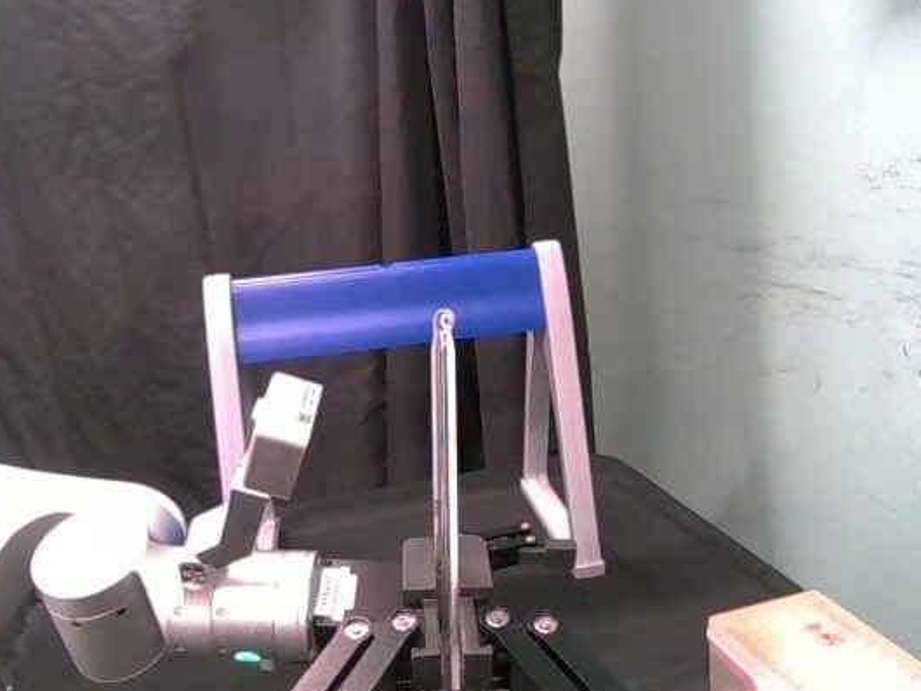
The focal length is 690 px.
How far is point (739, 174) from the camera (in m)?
0.923
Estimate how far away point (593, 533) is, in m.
0.577
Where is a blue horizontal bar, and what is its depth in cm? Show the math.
Pixel: (367, 308)
Edges: (234, 322), (538, 288)
Apparent size = √((538 − 234)² + (322 − 288)²) = 306 px
True size ≈ 25.5 cm
Depth = focal length × true size ÷ apparent size = 690 × 25.5 ÷ 306 = 57.5 cm
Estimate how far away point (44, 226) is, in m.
1.297
